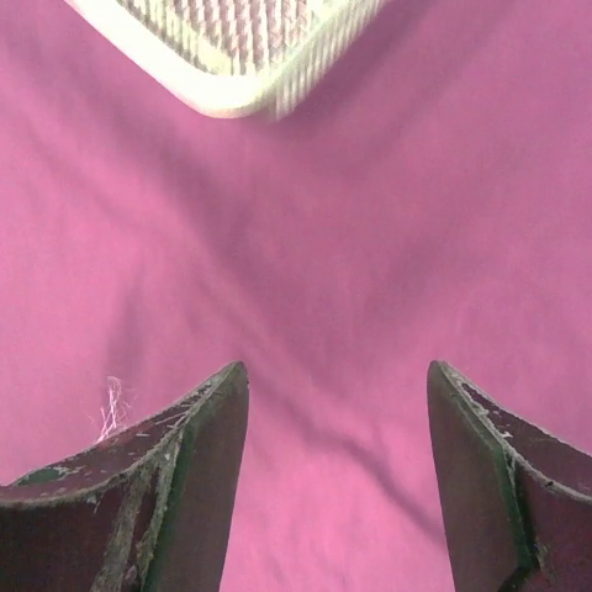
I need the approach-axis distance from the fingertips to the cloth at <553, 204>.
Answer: Approx. 126 millimetres.
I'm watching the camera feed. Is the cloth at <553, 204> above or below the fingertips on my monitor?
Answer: The cloth at <553, 204> appears above the fingertips in the 2D image.
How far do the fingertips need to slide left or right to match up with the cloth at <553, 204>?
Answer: Approximately 104 millimetres right.
